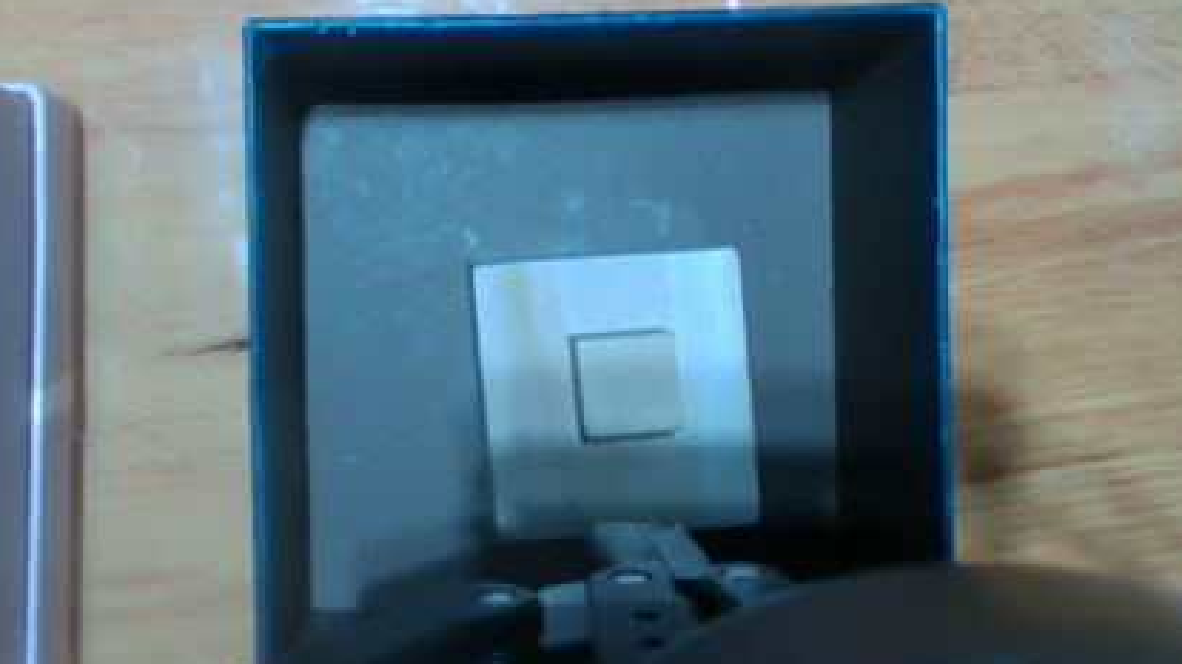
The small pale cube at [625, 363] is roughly 0.021 m across.
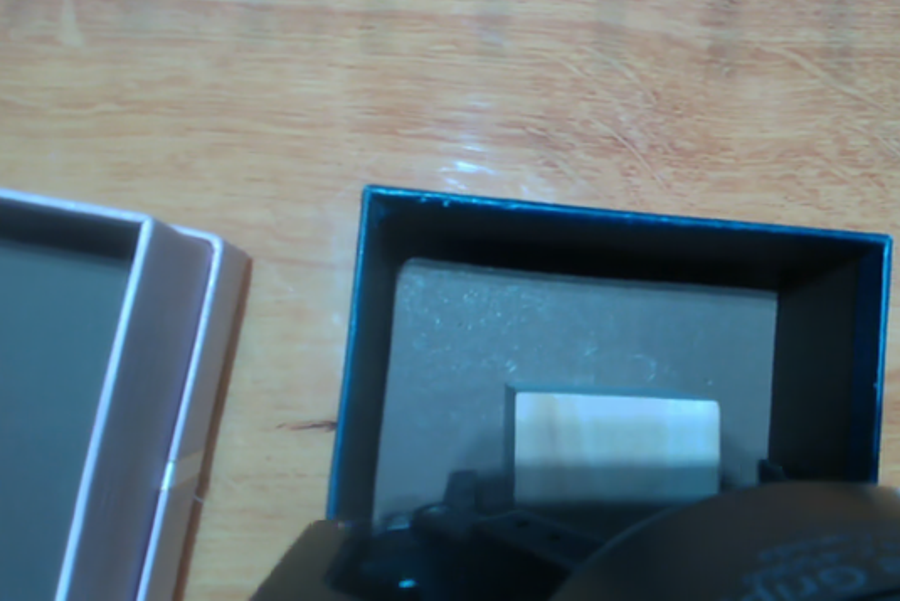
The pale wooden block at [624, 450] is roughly 0.029 m across.
